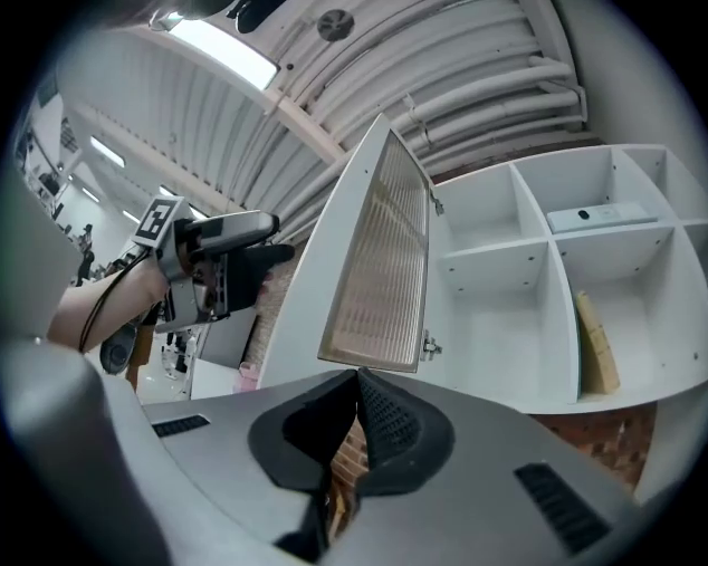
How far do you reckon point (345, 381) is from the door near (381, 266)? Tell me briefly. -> The distance is about 18 centimetres.
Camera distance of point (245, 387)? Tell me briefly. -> Maybe 90 centimetres.
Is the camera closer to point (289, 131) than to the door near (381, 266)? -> no
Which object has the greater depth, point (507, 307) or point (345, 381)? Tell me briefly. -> Point (507, 307), it's more distant.
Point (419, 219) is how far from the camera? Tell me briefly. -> Approximately 38 centimetres.
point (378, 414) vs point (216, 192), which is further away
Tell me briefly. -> The more distant is point (216, 192).
